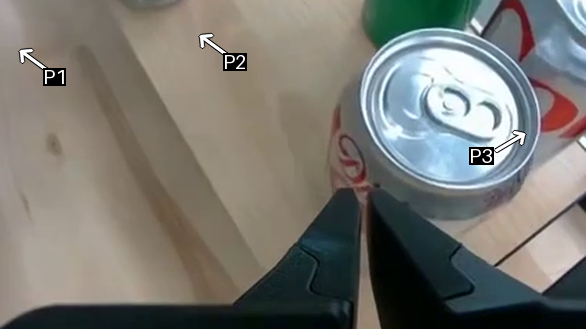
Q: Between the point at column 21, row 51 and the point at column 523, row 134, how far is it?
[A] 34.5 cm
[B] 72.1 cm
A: A
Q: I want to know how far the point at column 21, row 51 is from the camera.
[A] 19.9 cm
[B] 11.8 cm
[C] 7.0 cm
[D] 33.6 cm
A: D
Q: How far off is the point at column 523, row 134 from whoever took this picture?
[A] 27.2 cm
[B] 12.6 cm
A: B
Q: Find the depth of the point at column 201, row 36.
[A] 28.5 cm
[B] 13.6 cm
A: A
